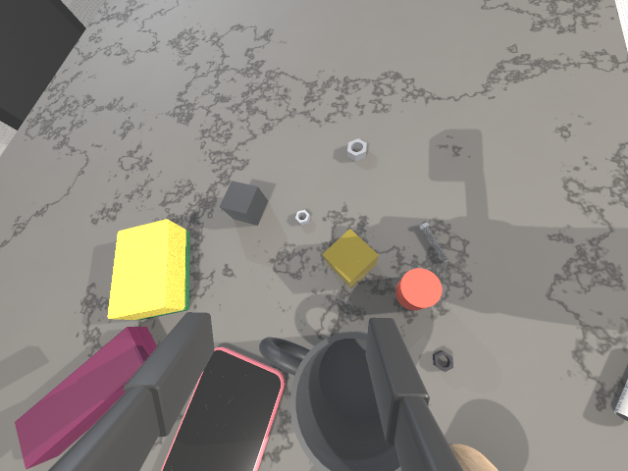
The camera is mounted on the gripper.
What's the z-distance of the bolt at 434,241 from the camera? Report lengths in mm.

roughly 230 millimetres

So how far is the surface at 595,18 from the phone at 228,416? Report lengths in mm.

roughly 554 millimetres

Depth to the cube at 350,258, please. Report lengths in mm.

roughly 210 millimetres

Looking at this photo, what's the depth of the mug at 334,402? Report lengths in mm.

roughly 202 millimetres

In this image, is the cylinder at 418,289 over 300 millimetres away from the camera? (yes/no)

no

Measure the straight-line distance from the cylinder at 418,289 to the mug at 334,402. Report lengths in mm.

roughly 111 millimetres

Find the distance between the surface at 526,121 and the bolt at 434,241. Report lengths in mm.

roughly 165 millimetres

